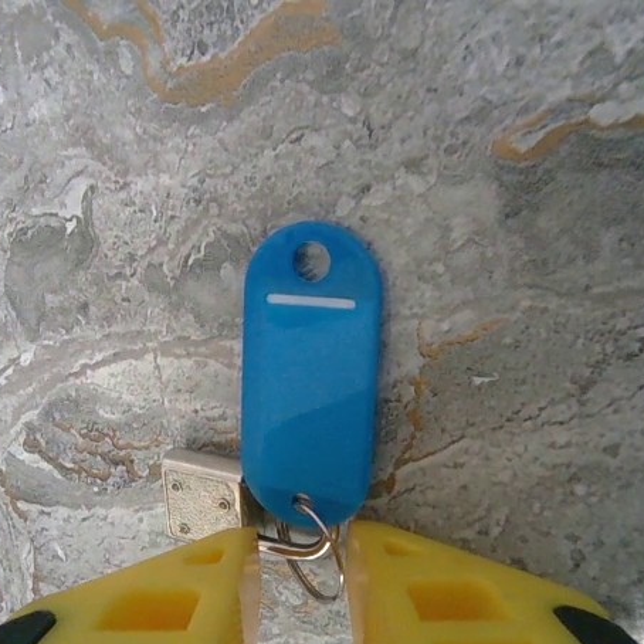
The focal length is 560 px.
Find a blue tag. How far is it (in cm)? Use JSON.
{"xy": [311, 332], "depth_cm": 8.2}
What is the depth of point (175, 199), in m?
0.095
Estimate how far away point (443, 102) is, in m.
0.073
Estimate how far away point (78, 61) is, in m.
0.097
